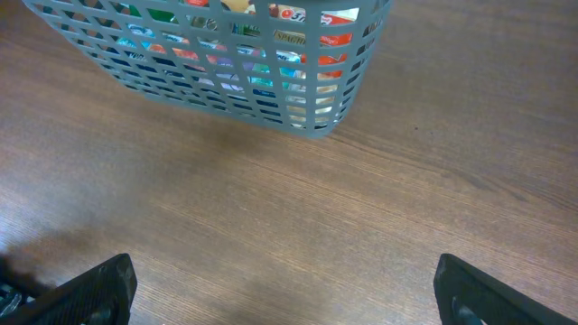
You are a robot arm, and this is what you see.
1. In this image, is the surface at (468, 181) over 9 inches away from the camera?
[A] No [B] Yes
B
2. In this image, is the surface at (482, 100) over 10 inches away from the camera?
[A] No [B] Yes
B
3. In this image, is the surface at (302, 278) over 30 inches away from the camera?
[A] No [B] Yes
A
